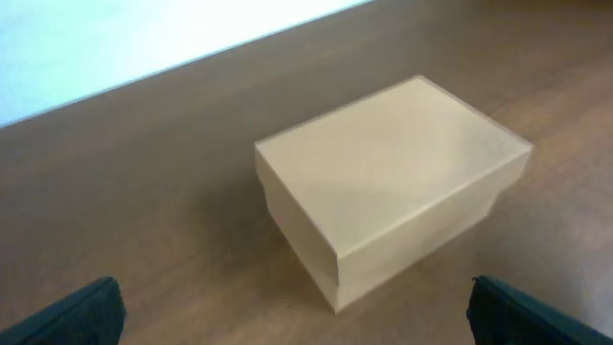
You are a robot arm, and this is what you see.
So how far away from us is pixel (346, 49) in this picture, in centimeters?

63 centimeters.

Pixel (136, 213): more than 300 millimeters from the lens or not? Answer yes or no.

Yes.

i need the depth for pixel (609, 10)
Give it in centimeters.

69 centimeters.

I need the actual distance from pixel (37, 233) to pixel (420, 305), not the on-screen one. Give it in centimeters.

41 centimeters.

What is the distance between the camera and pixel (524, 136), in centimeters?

46 centimeters.

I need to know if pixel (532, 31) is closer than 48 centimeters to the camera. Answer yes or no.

No.

